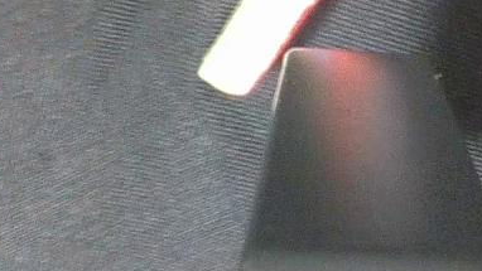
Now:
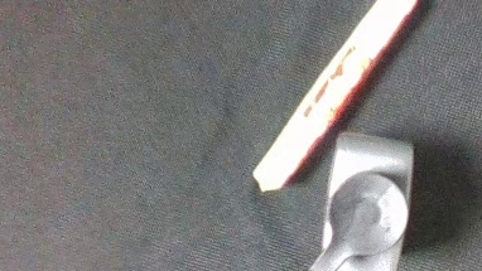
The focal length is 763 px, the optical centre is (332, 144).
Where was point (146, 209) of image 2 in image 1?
[37, 112]
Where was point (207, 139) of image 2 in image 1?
out of view
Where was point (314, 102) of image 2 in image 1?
out of view
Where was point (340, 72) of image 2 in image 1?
out of view
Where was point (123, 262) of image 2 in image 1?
[15, 189]
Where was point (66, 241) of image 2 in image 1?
out of view
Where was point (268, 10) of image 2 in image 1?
out of view
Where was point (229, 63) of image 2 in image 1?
out of view
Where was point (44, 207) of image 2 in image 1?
out of view
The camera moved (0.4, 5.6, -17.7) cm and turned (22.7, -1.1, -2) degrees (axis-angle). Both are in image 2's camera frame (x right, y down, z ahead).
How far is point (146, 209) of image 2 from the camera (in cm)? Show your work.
Match in image 1: (37, 112)
Lens distortion: small
Without the rotation = (37, 112) rotated by (-22.7, 1.1, 2) degrees = (32, 414)
Parallax in y = 414 - 209 = 205 px
Pixels from centre = 414 - 144 = 270 px
Depth = (focal length * move down - pixels from centre * move ahead) / parallax = (763 * 5.6 - 270 * (-17.7)) / 205 = (4272.8 - (-4779)) / 205 = 9051.8 / 205 = 44.2 cm
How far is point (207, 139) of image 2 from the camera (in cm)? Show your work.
Match in image 1: out of view, so can't triangulate
Depth ≈ 43.7 cm
